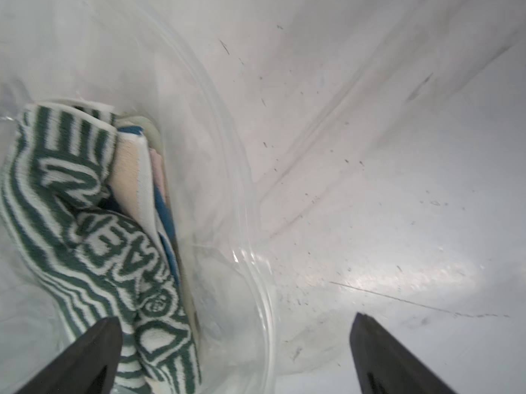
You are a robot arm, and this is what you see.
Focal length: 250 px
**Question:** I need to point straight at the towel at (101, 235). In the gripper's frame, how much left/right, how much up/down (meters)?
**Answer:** left: 0.122 meters / down: 0.049 meters

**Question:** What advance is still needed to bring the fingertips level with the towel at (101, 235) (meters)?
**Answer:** roughly 0.122 meters

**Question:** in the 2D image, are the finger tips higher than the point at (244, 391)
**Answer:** yes

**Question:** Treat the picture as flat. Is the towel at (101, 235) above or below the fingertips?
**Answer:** above

